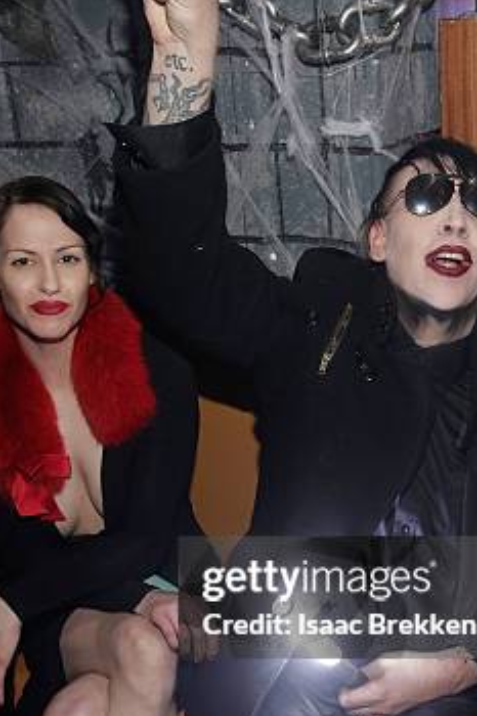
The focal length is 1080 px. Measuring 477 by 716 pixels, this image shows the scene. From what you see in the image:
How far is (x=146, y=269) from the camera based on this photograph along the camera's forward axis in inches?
76.0

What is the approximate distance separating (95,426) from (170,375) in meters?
0.19

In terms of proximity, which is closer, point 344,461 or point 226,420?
point 344,461

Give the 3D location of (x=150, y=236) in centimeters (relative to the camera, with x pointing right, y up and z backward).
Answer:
(-15, 21, -188)

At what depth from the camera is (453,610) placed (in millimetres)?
2025

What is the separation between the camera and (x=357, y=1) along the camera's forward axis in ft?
8.69

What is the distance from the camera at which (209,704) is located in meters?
2.11

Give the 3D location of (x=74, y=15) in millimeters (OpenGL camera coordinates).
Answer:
(-446, 936, -2999)

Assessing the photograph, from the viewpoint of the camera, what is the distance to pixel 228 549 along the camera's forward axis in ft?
8.91

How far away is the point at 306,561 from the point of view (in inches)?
81.5

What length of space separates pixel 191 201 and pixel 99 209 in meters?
1.35

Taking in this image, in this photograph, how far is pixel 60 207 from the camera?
223cm

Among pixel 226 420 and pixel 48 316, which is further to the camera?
pixel 226 420

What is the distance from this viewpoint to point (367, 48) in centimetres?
268

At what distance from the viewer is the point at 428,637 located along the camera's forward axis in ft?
6.54

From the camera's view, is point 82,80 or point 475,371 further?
point 82,80

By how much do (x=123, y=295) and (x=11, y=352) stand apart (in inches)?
32.8

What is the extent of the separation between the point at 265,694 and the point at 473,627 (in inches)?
16.4

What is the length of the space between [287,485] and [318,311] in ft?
1.15

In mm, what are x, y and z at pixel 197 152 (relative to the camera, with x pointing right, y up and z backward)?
(-69, 347, -1840)

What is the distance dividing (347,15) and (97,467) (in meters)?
1.27
